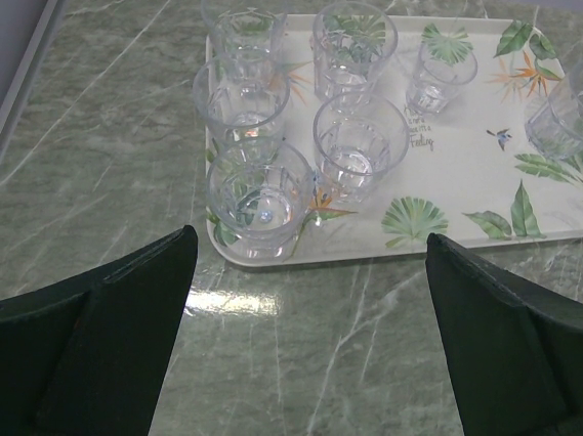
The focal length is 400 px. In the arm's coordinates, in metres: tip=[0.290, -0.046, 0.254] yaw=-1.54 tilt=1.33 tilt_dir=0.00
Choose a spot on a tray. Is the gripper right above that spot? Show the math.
Tray: at (461, 165)
Going straight down, the gripper lands at: (279, 324)
Offset right in the image ≈ 0.192 m
Offset up in the image ≈ 0.176 m
Image right, in the arm's axes = (cos(yaw), sin(yaw)) = (cos(-1.54), sin(-1.54)) = (0.031, -1.000)
Image up, in the arm's axes = (-sin(yaw), cos(yaw)) = (1.000, 0.031)
Move = offset right * image right + offset up * image up = 0.192 * (0.031, -1.000) + 0.176 * (1.000, 0.031) = (0.182, -0.187) m
Goal = tip + move = (0.290, -0.046) + (0.182, -0.187) = (0.472, -0.233) m
Distance to move = sqrt(0.182^2 + (-0.187)^2) = 0.261 m
Lined up (within 0.02 m)? 0.261 >= 0.02, so no
